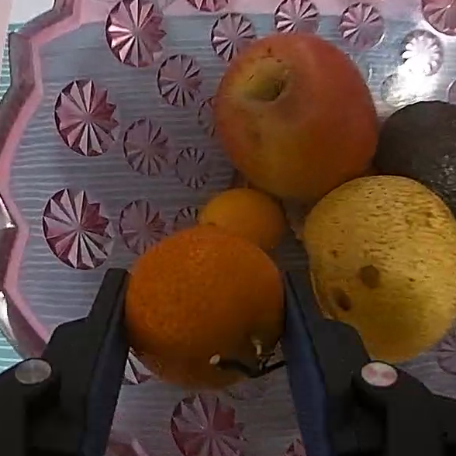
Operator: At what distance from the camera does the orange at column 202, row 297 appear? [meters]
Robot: Its depth is about 0.10m.
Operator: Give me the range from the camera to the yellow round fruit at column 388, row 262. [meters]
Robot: It's 0.13m away.
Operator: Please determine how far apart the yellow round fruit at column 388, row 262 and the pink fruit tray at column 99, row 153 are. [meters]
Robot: Just about 0.11m.
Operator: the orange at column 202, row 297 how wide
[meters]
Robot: I'd put it at 0.04m.
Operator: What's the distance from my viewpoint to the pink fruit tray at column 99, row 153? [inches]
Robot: Close to 7in.
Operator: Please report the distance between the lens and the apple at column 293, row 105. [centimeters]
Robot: It's about 17cm away.
